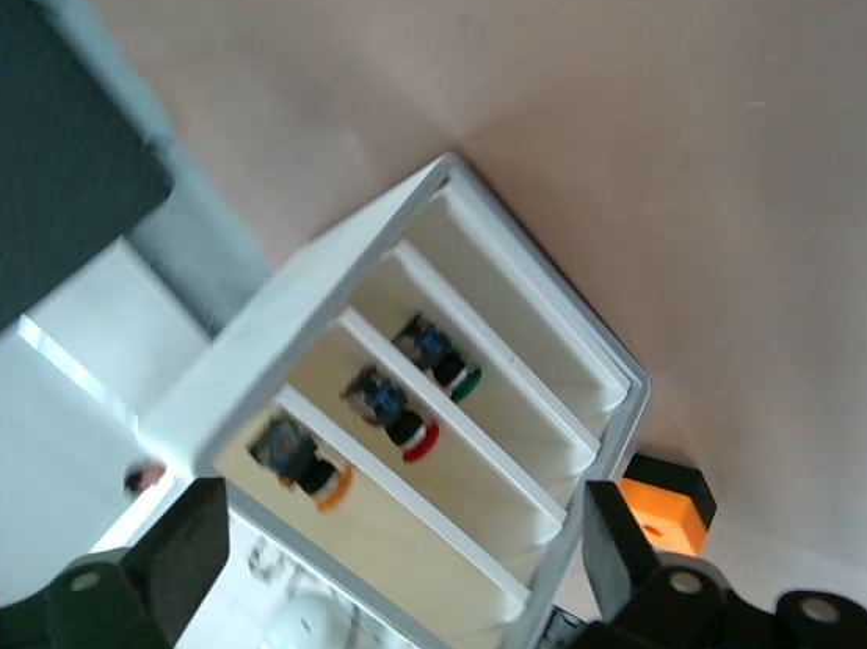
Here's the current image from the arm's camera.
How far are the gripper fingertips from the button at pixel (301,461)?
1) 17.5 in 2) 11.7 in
2
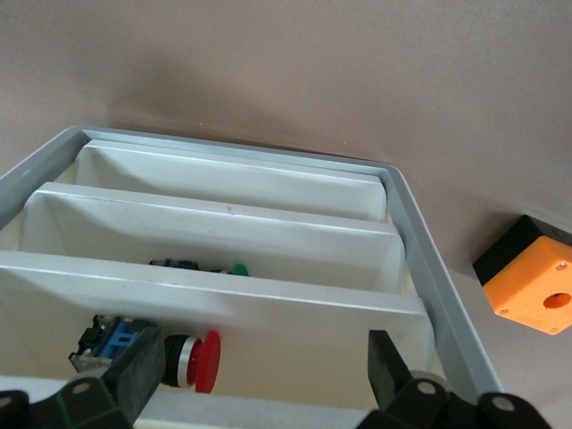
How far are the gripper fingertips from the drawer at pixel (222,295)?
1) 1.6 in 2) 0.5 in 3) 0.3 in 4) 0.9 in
1
